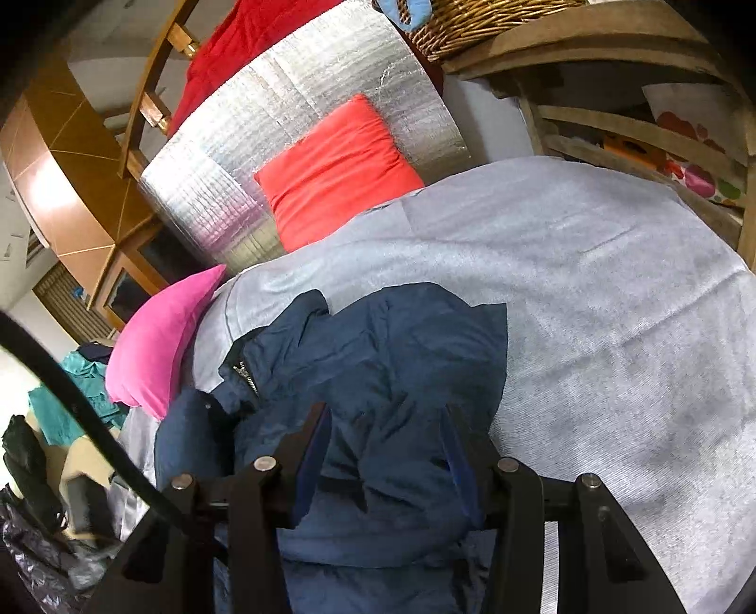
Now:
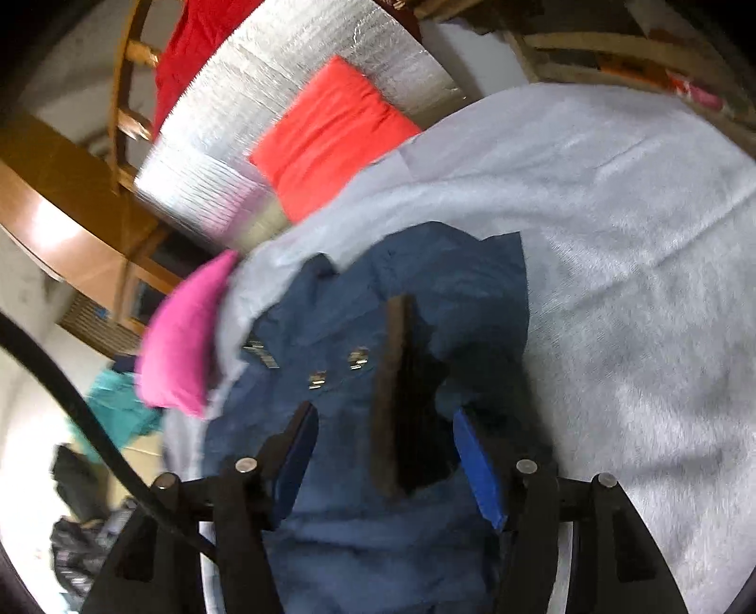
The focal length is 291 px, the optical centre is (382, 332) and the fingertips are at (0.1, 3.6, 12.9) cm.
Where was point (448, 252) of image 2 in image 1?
[443, 314]
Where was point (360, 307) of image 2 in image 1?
[352, 352]
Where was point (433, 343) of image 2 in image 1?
[423, 393]
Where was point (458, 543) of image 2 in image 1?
[427, 567]
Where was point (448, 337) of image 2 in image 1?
[437, 390]
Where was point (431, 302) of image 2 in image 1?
[423, 358]
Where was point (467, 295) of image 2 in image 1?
[456, 355]
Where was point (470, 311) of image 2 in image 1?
[457, 370]
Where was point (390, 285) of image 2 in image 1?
[383, 336]
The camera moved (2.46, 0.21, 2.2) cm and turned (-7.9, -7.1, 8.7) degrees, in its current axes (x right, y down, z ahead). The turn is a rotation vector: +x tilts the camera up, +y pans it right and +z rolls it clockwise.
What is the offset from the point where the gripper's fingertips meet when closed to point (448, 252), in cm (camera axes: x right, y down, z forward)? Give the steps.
Match in image 1: (443, 314)
Lens distortion: too large to triangulate
Estimated depth ~ 19.6 cm
Right of the camera ~ 4.6 cm
Down from the camera ~ -5.7 cm
From the fingertips = (right, down, depth) - fingertips = (4.6, -5.7, 19.6) - (0.1, 3.6, 12.9) = (4.5, -9.3, 6.7) cm
Would the fingertips close on that exact spot? no
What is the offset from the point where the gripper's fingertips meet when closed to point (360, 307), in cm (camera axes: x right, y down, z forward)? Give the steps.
Match in image 1: (352, 352)
Lens distortion: small
With the camera's turn undone = (352, 352) rotated by (7.9, 7.1, -8.7) degrees = (388, 313)
Disparity in x = 388 - 360 = 28 px
Pixels from centre = 388 - 382 = 6 px
Depth = (focal length * move right - pixels from centre * move ahead) / disparity = (291 * 2.46 - 6 * 2.2) / 28 = (715.86 - 13.2) / 28 = 702.66 / 28 = 25.1 cm
Right of the camera = (x - centre x) * depth / focal length = (360 - 382) * 25.1 / 291 = -1.9 cm
Down from the camera = (y - centre y) * depth / focal length = (307 - 332) * 25.1 / 291 = -2.2 cm
From the fingertips = (right, down, depth) - fingertips = (-1.9, -2.2, 25.1) - (0.1, 3.6, 12.9) = (-2.0, -5.8, 12.2) cm
Would the fingertips close on that exact spot? no
